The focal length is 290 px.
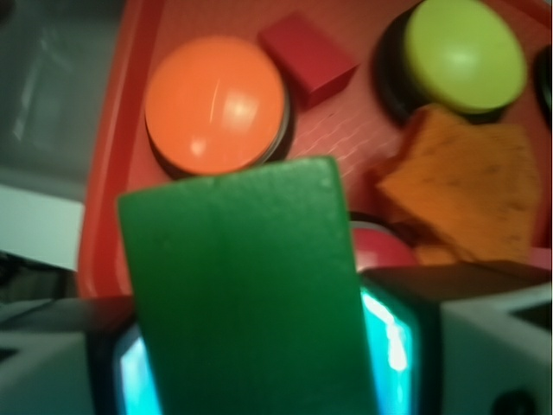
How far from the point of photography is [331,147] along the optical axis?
169 mm

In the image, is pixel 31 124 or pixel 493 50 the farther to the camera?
pixel 31 124

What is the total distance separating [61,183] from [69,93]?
6.3cm

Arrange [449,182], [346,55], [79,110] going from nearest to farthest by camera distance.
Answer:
[449,182]
[346,55]
[79,110]

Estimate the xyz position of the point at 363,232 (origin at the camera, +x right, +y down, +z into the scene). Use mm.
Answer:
(49, 10, 139)

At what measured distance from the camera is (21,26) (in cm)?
19.1

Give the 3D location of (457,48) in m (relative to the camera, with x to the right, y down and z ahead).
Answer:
(0.099, -0.083, 0.135)

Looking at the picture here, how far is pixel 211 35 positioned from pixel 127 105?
6.9cm

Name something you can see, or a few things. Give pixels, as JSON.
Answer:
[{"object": "dark green rectangular toy block", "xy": [246, 295]}]

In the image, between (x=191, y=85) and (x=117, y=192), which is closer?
(x=191, y=85)

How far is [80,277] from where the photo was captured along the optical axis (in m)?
0.155

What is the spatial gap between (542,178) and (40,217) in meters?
0.329

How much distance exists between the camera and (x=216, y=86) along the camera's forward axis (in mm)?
136

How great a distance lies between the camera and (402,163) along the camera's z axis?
118mm

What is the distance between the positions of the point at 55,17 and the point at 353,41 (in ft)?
0.709

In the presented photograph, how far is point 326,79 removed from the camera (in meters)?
0.146

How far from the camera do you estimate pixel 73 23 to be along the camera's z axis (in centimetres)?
19.0

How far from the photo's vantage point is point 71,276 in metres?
0.177
